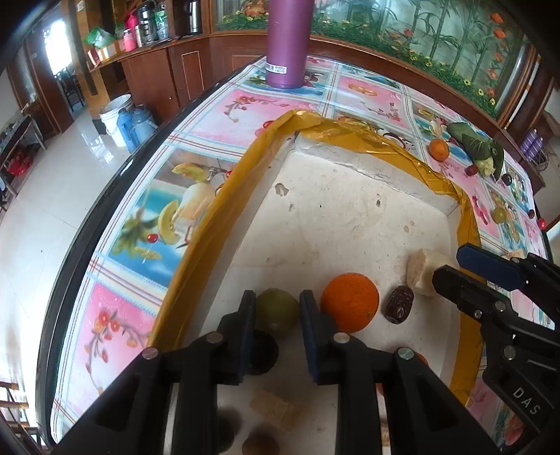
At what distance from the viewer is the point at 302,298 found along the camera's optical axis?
0.359 ft

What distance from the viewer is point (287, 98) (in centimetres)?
25.0

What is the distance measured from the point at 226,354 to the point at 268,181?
0.402 ft

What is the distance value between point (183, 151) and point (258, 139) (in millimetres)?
102

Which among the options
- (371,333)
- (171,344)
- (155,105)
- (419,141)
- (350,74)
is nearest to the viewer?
(171,344)

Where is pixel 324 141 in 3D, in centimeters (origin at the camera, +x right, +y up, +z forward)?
(4.0, 8.3, 16.2)

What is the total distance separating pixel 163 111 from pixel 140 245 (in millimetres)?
1414

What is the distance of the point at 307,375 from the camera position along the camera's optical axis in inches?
4.35

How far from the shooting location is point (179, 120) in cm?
20.4

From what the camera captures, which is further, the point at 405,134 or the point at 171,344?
the point at 405,134

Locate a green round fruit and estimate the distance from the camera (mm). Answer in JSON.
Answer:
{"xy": [277, 312], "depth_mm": 107}

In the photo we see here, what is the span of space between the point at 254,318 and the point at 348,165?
15.0 cm

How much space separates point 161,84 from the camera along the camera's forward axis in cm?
89.9

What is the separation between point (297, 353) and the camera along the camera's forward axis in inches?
4.59

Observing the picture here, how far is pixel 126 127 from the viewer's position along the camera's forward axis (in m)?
1.02

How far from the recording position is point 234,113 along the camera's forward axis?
0.732 ft

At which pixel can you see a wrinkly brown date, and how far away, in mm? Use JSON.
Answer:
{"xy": [400, 303], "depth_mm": 118}

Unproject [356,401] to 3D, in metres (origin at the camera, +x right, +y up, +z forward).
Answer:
(0.023, -0.046, 0.045)

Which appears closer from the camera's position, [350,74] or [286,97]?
[286,97]
